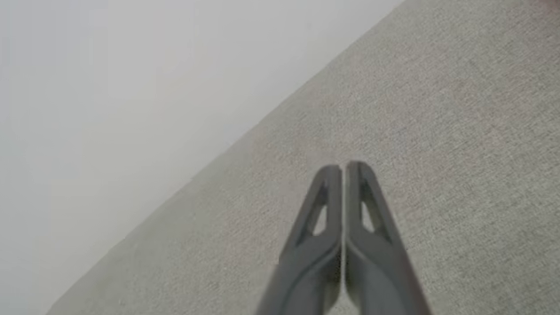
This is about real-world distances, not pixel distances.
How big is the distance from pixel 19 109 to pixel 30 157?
8.3 cm

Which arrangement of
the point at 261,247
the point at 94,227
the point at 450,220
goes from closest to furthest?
the point at 450,220 → the point at 261,247 → the point at 94,227

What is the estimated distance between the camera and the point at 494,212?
0.626 feet

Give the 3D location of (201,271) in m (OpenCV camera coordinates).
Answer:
(-0.059, 0.086, 0.359)

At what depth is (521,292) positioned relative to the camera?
0.546ft

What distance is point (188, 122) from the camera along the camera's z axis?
699 millimetres

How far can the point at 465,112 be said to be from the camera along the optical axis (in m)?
0.24

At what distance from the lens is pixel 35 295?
917mm

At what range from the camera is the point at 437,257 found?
202 millimetres

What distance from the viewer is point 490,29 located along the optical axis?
0.860ft

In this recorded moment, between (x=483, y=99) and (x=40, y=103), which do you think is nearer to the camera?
(x=483, y=99)

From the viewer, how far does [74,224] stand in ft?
2.69

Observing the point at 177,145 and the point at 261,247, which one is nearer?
the point at 261,247

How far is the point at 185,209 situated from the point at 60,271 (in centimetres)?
52.3

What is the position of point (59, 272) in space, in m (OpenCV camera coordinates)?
(-0.395, 0.205, 0.875)

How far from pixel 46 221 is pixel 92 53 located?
330 mm

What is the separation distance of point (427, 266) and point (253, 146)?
265mm

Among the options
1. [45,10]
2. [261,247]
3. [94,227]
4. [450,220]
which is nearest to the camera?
[450,220]

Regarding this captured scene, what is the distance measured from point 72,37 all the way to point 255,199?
41.5 cm

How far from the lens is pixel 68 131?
705 millimetres

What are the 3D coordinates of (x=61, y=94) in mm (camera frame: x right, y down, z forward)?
(-314, -93, 669)

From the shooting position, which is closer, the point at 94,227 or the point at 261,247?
the point at 261,247

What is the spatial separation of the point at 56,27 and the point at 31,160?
0.23 metres
